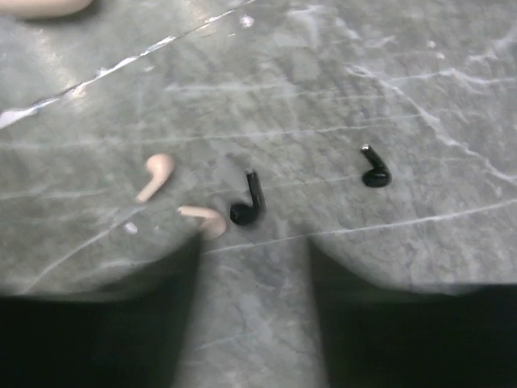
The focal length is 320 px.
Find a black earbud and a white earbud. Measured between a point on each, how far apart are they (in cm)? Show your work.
Black earbud: at (244, 213), depth ≈ 21.2 cm
White earbud: at (206, 221), depth ≈ 20.9 cm
Offset in the image plane ≈ 2.5 cm
Depth offset = 21.2 − 20.9 = 0.3 cm
Total distance = √(offset in the image plane² + depth offset²) = √(2.5² + 0.3²) = 2.5 cm
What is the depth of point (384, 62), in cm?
20.2
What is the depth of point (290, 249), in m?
0.228
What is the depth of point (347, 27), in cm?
19.2
